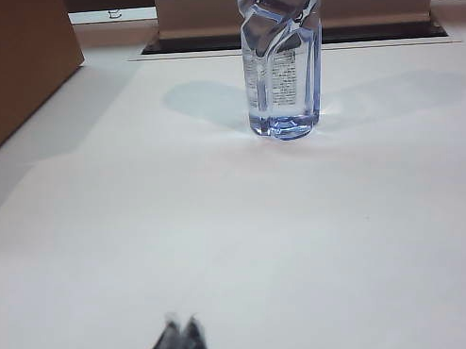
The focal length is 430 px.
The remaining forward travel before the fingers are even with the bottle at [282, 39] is 25.5 cm.
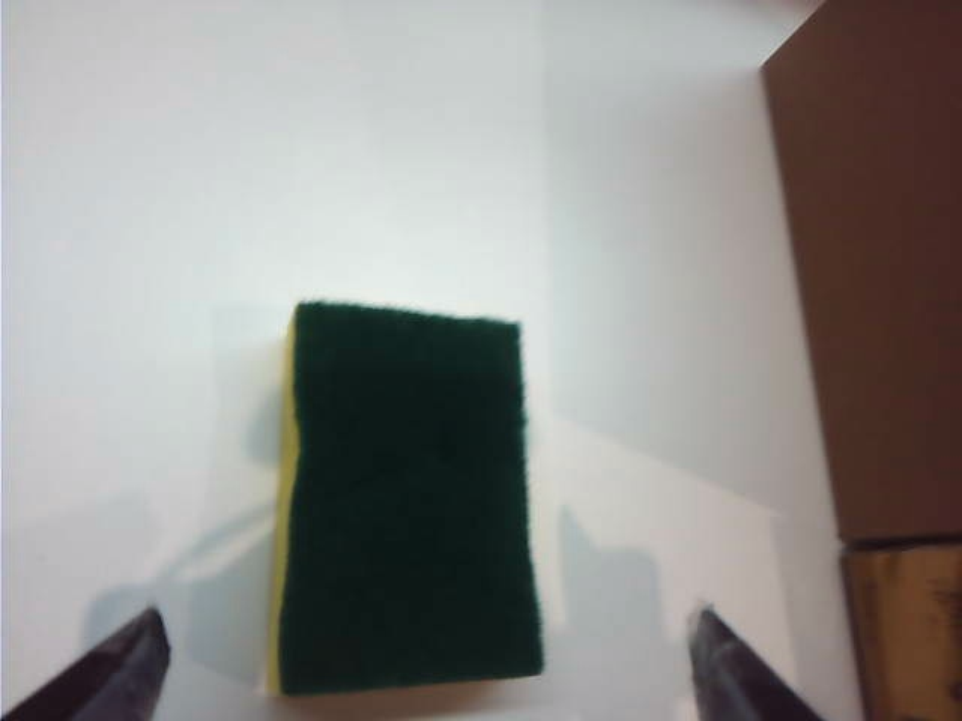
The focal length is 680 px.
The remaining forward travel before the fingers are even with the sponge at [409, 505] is 7.9 cm.
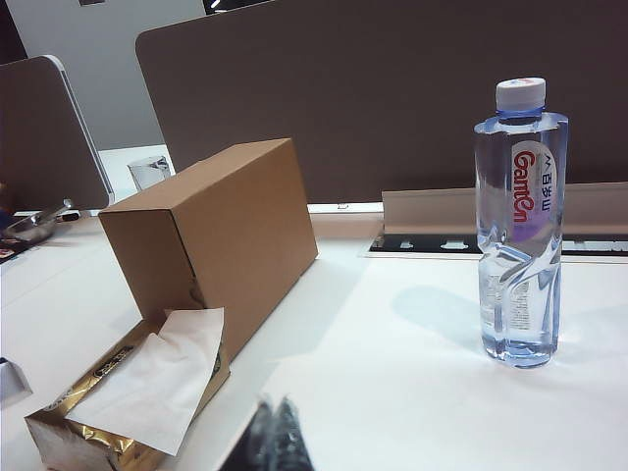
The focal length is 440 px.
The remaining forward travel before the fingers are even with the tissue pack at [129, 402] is 16.3 cm.
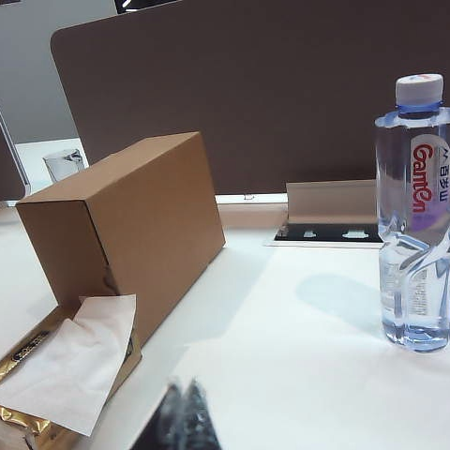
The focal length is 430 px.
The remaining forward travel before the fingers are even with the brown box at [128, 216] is 30.5 cm.
